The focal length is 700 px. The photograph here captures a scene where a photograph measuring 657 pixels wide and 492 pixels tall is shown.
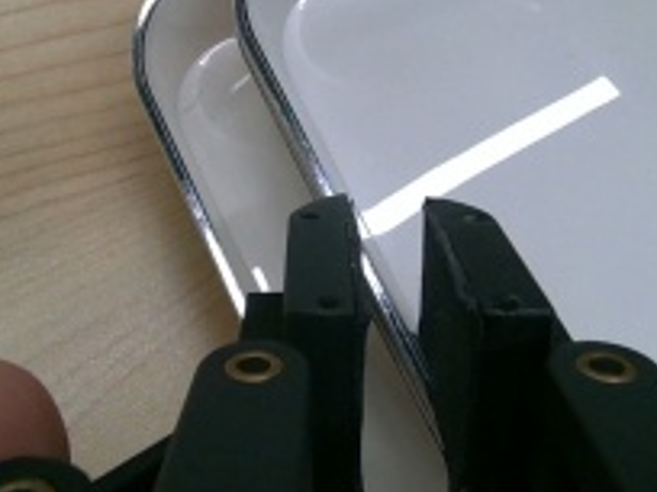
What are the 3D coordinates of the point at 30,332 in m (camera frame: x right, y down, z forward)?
(-0.050, 0.015, 0.118)

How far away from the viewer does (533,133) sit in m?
0.155

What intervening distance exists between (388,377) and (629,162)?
0.085 m

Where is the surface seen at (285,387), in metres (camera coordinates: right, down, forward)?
(-0.004, 0.013, 0.066)

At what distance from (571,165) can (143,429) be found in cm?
10.3

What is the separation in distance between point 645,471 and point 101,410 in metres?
0.086

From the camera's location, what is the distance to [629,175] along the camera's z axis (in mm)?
153

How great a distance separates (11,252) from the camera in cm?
12.3

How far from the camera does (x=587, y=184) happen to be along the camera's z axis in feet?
0.491

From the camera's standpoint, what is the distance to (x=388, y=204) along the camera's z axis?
0.137 m

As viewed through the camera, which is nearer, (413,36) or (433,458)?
(433,458)

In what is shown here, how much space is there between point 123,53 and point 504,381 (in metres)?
0.108

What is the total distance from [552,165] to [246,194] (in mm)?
68

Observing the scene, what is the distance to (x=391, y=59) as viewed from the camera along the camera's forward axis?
0.517 feet

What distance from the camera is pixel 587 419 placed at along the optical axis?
0.062 metres

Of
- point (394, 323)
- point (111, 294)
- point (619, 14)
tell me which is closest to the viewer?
point (394, 323)

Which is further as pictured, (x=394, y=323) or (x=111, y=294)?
(x=111, y=294)

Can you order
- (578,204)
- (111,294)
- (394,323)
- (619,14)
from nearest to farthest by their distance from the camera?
(394,323), (111,294), (578,204), (619,14)

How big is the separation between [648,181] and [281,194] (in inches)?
3.24

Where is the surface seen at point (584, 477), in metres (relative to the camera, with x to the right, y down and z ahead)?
(0.022, 0.020, 0.062)

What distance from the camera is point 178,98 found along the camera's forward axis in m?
0.137

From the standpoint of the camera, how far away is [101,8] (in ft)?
0.494
